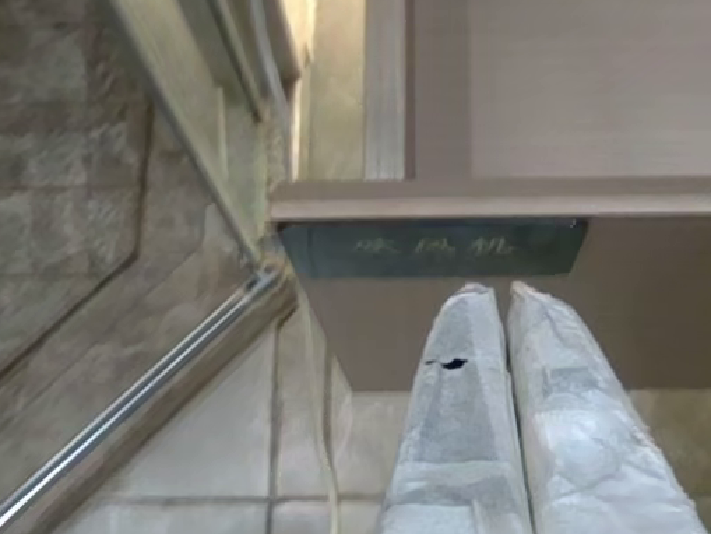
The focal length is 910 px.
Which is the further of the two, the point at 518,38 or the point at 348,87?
the point at 348,87

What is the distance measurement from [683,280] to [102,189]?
1.829 feet

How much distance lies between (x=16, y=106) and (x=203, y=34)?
0.849 feet

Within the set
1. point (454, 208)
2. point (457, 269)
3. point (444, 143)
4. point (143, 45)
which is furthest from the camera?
point (444, 143)

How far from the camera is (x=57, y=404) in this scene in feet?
2.246

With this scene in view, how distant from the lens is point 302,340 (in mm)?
729

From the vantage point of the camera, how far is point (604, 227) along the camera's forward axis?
28.1 centimetres

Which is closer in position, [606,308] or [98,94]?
[606,308]

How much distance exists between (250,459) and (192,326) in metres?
0.110

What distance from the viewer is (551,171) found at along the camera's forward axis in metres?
0.488

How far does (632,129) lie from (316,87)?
1.259ft

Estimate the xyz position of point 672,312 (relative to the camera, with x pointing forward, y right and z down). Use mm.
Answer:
(350, 125, 18)

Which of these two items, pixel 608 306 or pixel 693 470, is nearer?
pixel 608 306

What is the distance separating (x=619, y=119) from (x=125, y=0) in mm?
259

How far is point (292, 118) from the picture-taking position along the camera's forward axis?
778 mm

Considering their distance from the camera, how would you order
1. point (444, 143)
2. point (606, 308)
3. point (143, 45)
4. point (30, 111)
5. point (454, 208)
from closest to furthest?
1. point (454, 208)
2. point (606, 308)
3. point (143, 45)
4. point (444, 143)
5. point (30, 111)

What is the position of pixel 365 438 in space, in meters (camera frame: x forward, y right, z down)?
(0.699, 0.007, 0.134)

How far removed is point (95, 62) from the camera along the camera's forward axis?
81.1cm

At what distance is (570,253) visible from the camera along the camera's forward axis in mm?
298

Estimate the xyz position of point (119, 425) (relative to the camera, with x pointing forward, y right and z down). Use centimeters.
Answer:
(66.6, -17.2, 11.7)

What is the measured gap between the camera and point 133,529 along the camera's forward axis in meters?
0.673

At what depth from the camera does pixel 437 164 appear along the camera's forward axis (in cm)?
49.5

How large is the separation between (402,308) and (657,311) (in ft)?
0.329
